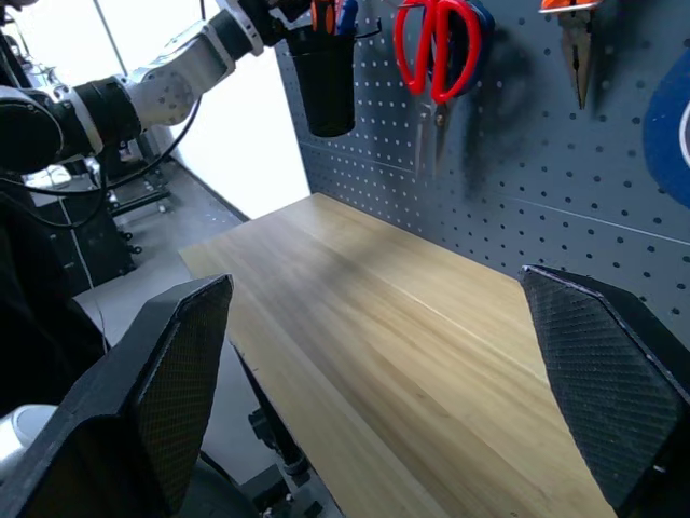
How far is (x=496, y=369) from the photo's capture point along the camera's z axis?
36.6 cm

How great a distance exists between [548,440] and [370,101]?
0.435 metres

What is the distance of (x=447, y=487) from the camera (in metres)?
0.289

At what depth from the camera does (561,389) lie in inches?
3.41

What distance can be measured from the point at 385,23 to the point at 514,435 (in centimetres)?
41.9

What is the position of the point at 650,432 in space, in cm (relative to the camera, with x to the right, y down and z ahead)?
(4.6, 2.6, 6.2)

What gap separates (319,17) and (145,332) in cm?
42.9

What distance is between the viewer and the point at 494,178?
43.0cm

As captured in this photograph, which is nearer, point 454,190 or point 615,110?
point 615,110

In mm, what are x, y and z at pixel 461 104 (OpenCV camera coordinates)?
(122, -153, 419)

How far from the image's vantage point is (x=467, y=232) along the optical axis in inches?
20.06

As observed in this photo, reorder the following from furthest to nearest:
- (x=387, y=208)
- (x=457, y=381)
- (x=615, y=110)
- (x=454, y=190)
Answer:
(x=387, y=208) > (x=454, y=190) > (x=457, y=381) > (x=615, y=110)

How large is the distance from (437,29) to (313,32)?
0.445 ft

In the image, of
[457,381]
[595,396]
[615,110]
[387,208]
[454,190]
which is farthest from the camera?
[387,208]

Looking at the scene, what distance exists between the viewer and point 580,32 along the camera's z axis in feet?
0.900

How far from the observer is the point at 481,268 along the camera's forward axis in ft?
1.657

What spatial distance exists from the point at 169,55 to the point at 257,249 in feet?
1.079

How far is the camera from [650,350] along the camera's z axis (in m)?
0.063

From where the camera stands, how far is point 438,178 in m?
0.513

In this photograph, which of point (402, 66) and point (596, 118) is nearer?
point (596, 118)

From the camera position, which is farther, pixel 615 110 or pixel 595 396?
pixel 615 110

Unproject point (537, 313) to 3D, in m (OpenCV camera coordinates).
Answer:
(0.045, 0.012, 0.096)

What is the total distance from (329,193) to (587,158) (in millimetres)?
521
